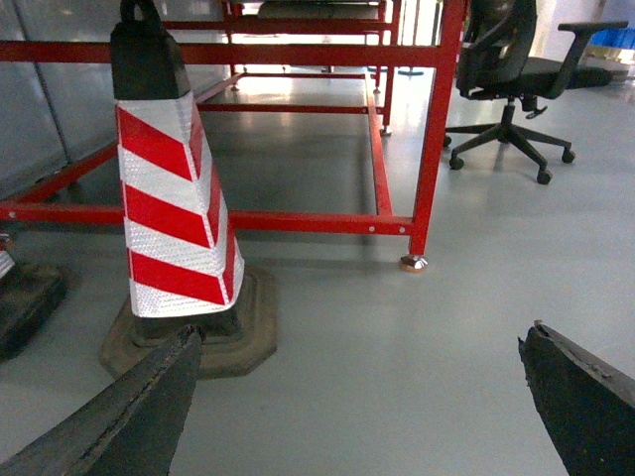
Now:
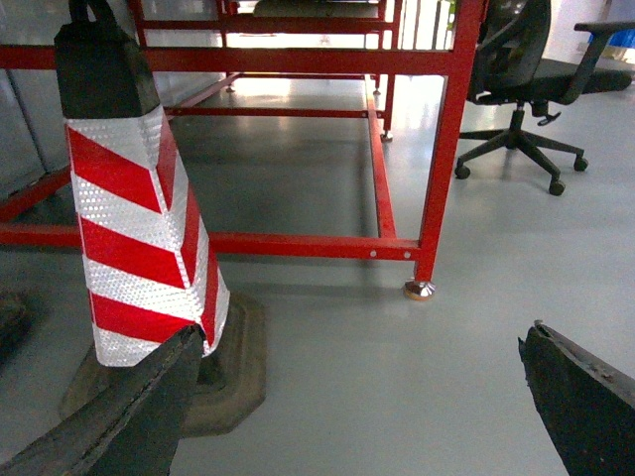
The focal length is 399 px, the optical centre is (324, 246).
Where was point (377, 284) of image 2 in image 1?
[375, 258]
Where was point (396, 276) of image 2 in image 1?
[392, 251]
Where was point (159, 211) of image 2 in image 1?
[190, 179]
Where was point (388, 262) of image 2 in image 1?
[385, 237]
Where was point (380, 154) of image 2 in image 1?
[379, 146]
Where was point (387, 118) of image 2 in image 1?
[386, 114]
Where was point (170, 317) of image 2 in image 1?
[196, 273]
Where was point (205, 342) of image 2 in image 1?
[226, 297]
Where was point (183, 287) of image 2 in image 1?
[208, 246]
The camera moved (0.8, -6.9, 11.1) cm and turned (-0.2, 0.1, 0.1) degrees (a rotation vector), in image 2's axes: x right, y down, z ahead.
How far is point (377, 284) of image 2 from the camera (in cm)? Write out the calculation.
Same point in image 1: (375, 258)
Lens distortion: small
Without the rotation = (375, 258) rotated by (0.2, -0.1, -0.1) degrees = (374, 257)
Parallax in y = 257 - 284 = -27 px
Pixels from centre = 257 - 246 = 11 px
Depth = (focal length * move down - pixels from centre * move ahead) / parallax = (399 * (-6.9) - 11 * 11.1) / (-27) = (-2753.1 - 122.1) / (-27) = -2875.2 / (-27) = 106.5 cm
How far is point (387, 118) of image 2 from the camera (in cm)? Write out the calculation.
Same point in image 1: (386, 114)
Lens distortion: small
Without the rotation = (386, 114) rotated by (0.2, -0.1, -0.1) degrees = (385, 112)
Parallax in y = 112 - 118 = -6 px, too small to triangulate
Depth ≈ 212.1 cm
